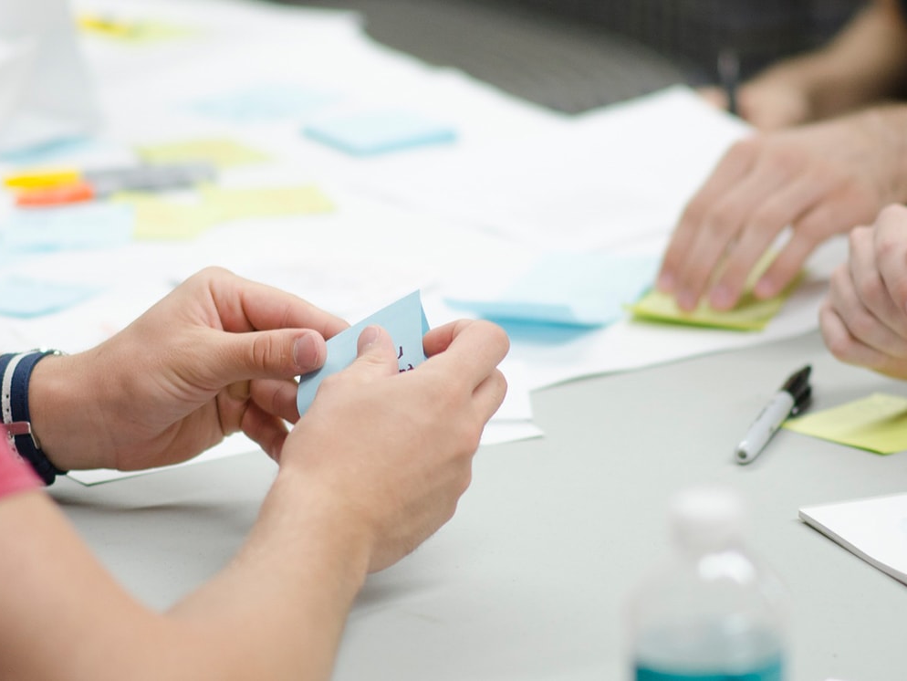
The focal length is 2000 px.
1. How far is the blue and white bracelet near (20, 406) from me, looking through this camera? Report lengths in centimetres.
The blue and white bracelet near (20, 406) sits about 106 centimetres away.
